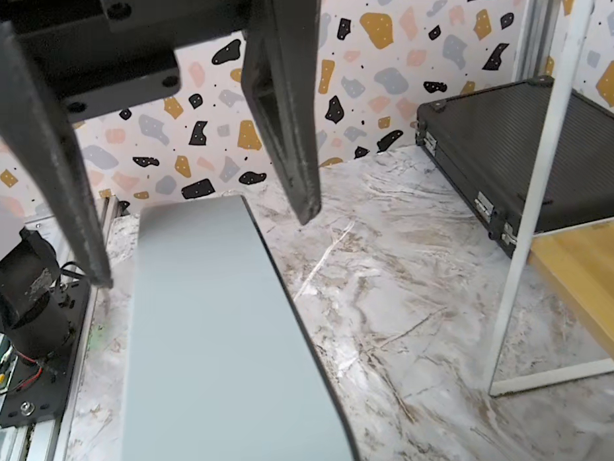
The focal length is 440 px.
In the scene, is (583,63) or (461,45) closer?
(583,63)

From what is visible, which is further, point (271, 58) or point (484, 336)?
point (484, 336)

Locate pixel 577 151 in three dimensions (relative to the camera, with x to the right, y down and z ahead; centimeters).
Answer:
(31.8, -8.5, 58.4)

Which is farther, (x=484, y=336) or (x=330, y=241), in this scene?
(x=330, y=241)

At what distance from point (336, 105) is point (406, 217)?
9.88 inches

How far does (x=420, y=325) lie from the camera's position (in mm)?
483

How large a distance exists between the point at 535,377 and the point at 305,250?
28.9 cm

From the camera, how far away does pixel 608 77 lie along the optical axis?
68.2 cm

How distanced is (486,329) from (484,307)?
0.029 m

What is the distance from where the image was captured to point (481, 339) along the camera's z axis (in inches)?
18.25

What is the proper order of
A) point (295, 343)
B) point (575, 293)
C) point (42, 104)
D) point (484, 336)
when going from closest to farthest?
1. point (295, 343)
2. point (42, 104)
3. point (575, 293)
4. point (484, 336)

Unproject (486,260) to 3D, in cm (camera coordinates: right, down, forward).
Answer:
(20.5, 3.5, 54.8)

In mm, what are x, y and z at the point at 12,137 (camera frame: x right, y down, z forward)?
(-87, -26, 124)

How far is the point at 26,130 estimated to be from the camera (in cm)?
12.5

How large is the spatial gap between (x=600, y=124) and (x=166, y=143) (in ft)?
2.030

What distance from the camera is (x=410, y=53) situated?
2.493 feet

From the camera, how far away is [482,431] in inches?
15.41

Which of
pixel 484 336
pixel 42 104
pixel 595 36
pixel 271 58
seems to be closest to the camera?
pixel 42 104

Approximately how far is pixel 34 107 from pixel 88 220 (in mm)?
37

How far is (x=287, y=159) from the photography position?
177 mm

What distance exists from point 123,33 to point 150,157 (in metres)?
0.625

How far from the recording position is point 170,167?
29.92 inches

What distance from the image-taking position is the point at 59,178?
133mm
